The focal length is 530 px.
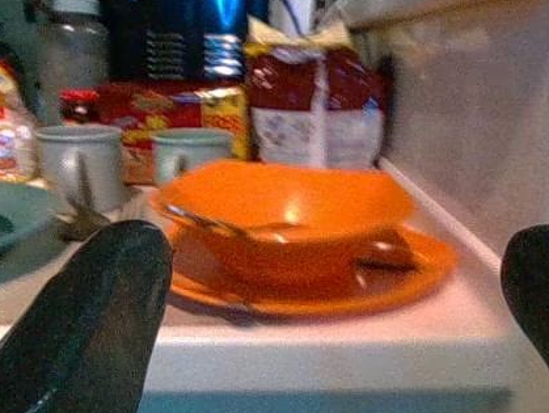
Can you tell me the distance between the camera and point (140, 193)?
59.8cm

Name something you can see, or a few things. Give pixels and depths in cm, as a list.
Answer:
- orange bowl [287, 213]: 43.9 cm

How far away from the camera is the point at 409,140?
1.783 feet

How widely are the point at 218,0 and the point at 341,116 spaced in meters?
0.313

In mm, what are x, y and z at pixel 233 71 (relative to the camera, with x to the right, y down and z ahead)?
(-61, -203, 798)

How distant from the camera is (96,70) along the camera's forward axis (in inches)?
28.50

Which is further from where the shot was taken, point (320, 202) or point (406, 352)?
point (320, 202)

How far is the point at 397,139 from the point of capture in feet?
1.940

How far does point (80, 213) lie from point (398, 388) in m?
0.326

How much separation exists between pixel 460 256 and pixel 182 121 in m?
0.374

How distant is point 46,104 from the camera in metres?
0.710

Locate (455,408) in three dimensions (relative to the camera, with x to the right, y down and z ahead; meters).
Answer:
(0.108, 0.121, 0.312)

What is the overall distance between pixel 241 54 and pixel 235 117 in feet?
0.699

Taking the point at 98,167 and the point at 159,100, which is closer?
the point at 98,167

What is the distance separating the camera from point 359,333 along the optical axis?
0.978 ft

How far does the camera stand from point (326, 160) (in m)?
0.615

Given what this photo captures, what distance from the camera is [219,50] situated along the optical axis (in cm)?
79.5

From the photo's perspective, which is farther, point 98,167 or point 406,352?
point 98,167
